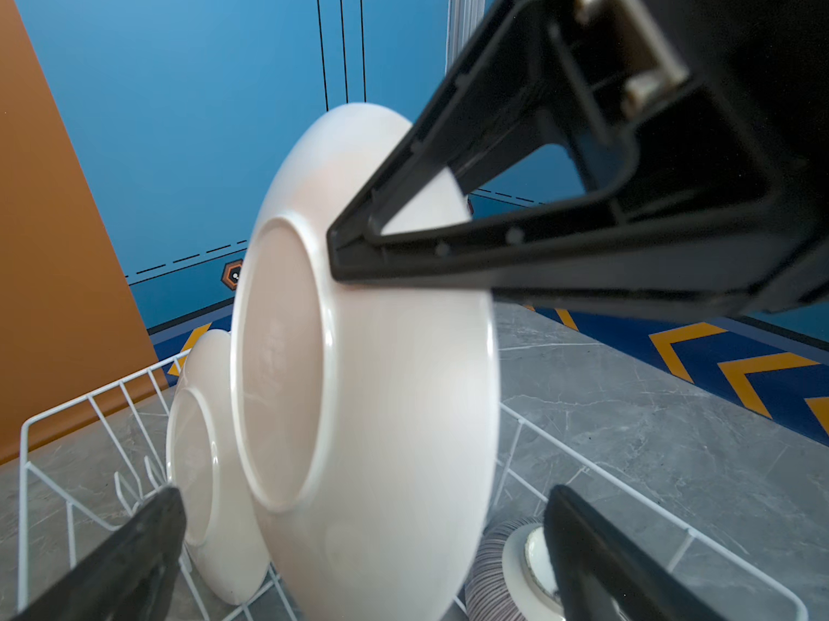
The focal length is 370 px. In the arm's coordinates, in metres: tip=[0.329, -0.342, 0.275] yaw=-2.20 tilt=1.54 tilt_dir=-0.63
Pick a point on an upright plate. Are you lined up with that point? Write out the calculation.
Upright plate: at (367, 385)
Where the gripper would land if lowered straight down: (363, 510)
Offset right in the picture ≈ 0.002 m
Offset up in the picture ≈ 0.013 m
Picture right, in the arm's axes = (cos(yaw), sin(yaw)) = (cos(-2.20), sin(-2.20)) = (-0.589, -0.808)
Picture up, in the arm's axes = (-sin(yaw), cos(yaw)) = (0.808, -0.589)
Move = offset right * picture right + offset up * picture up = 0.002 * (-0.589, -0.808) + 0.013 * (0.808, -0.589) = (0.009, -0.009) m
New position = tip + move = (0.329, -0.342) + (0.009, -0.009) = (0.338, -0.351) m
Length of the move = sqrt(0.009^2 + (-0.009)^2) = 0.013 m
Lined up (within 0.02 m)? 0.013 < 0.02, so yes
